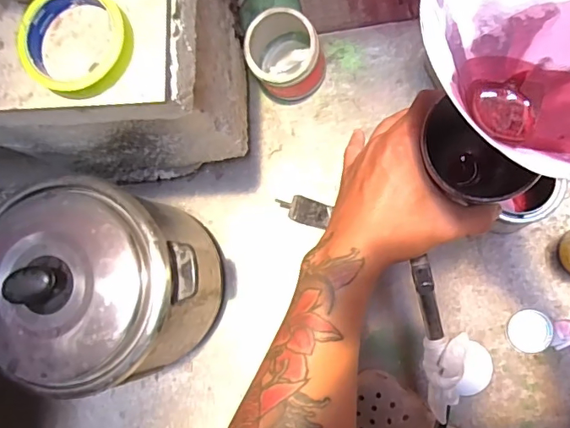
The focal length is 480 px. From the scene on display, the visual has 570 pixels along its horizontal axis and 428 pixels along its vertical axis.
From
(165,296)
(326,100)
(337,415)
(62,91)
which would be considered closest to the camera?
(337,415)

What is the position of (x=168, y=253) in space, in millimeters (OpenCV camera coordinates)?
(-132, 48, 578)

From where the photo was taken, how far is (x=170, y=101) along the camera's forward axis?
0.45 meters

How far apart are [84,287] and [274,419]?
37.1cm

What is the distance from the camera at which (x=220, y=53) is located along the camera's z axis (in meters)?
0.63

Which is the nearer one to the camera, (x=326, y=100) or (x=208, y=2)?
(x=208, y=2)

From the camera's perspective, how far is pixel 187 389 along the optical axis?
751mm

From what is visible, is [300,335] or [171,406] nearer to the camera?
[300,335]

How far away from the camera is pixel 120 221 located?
0.57m

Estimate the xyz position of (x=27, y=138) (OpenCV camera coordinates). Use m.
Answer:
(-0.288, -0.083, 0.600)

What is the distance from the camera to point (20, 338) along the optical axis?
0.56 m

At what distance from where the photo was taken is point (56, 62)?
0.47 metres

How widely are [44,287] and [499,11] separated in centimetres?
51.0

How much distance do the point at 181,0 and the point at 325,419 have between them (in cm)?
39.7

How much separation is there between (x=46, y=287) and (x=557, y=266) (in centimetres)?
64.0

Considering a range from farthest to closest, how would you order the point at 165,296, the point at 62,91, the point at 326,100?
the point at 326,100 → the point at 165,296 → the point at 62,91

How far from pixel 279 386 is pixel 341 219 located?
117 mm

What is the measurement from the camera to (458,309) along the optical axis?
2.154 ft

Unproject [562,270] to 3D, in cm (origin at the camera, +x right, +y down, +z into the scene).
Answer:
(39.1, 7.9, 62.0)

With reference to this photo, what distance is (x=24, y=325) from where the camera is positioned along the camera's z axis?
0.56m

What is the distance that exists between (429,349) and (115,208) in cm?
38.3

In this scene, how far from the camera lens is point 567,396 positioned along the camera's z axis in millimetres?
598
